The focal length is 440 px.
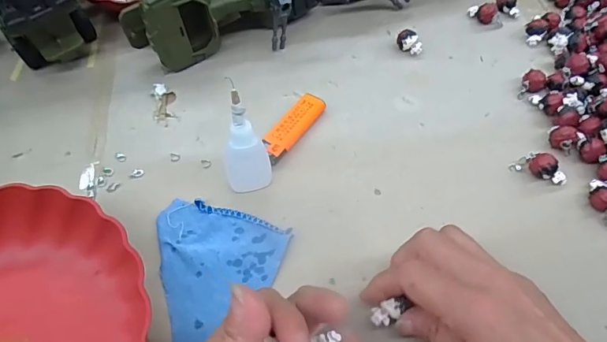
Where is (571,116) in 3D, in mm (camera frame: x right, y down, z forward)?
(227, -46, 373)

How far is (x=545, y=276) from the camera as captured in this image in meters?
0.31

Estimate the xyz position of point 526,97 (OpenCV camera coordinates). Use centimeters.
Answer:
(20.7, -6.9, 41.1)

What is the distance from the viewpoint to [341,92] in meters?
0.43

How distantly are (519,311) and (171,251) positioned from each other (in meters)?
0.23

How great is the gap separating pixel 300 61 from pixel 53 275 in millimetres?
295

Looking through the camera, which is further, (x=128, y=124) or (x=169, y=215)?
(x=128, y=124)

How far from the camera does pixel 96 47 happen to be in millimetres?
492

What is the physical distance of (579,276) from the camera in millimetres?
304

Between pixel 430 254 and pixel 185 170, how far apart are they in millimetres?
217

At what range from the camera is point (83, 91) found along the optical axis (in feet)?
1.48

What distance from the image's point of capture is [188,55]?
444 millimetres

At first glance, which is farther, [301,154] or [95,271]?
[301,154]

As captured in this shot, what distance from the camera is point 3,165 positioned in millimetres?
392

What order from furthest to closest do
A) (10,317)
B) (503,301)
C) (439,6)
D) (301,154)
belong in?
(439,6) > (301,154) > (10,317) > (503,301)

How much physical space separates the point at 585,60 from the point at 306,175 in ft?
0.88

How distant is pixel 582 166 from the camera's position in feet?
1.17

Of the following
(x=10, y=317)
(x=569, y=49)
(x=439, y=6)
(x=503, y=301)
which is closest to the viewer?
(x=503, y=301)

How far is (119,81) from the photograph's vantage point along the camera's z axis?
45.2 centimetres

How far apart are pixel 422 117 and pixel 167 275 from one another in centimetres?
25.6

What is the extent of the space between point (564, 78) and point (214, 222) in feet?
1.10

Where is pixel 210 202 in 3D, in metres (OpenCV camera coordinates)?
(-0.075, 0.025, 0.352)

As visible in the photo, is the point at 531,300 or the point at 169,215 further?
the point at 169,215
